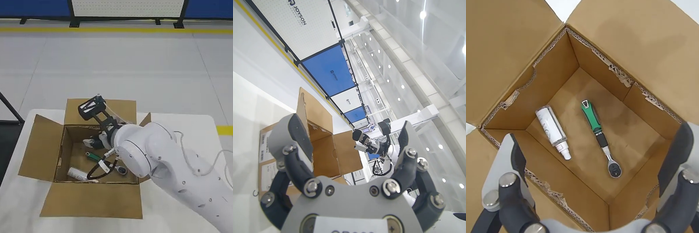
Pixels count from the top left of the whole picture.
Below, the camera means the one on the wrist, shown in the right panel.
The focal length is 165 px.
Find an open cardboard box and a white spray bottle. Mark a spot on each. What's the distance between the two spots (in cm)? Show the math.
Open cardboard box: at (662, 49), depth ≈ 25.2 cm
White spray bottle: at (551, 132), depth ≈ 38.0 cm
Offset across the image ≈ 25.6 cm
Depth offset = 38.0 - 25.2 = 12.8 cm
Distance = √(offset across the image² + depth offset²) = √(25.6² + 12.8²) = 28.6 cm
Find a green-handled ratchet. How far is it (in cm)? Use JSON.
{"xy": [599, 138], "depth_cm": 39.8}
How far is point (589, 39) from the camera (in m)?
0.270
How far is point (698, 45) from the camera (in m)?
0.244
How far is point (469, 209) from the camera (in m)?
0.237
